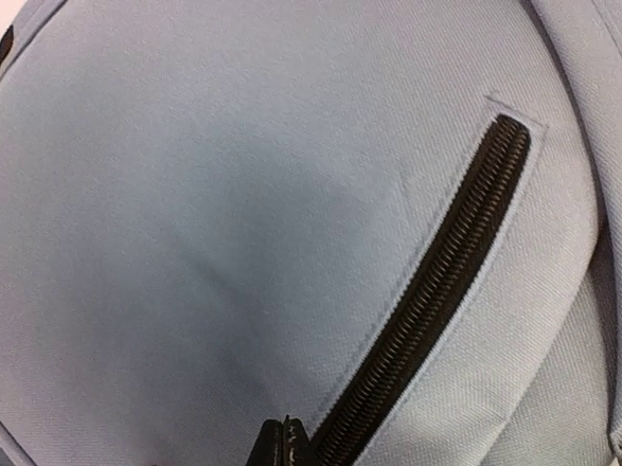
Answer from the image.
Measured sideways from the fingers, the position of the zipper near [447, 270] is 37mm right.
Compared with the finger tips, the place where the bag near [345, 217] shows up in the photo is higher.
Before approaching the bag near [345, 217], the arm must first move 14mm right and 56mm up.
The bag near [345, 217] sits 88mm from the camera.
